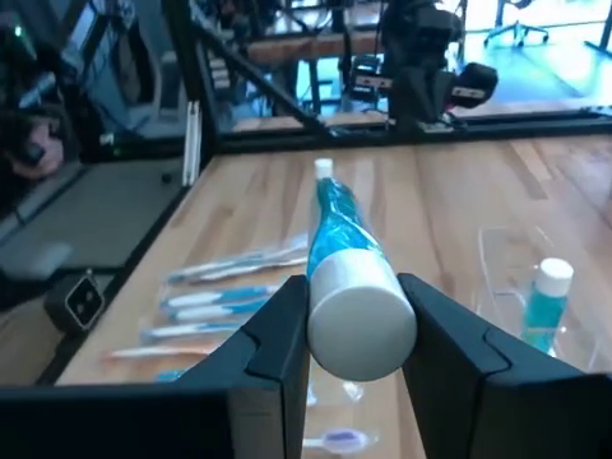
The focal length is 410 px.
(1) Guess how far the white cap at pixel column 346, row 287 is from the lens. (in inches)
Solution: 3.2 inches
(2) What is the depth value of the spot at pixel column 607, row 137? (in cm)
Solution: 64.7 centimetres
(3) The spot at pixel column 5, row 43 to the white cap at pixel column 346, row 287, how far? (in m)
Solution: 0.785 metres
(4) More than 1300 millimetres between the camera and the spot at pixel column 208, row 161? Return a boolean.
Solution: false
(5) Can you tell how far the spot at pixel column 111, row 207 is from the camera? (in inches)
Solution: 26.6 inches
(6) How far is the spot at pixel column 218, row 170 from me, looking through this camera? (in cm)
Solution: 73.1 centimetres
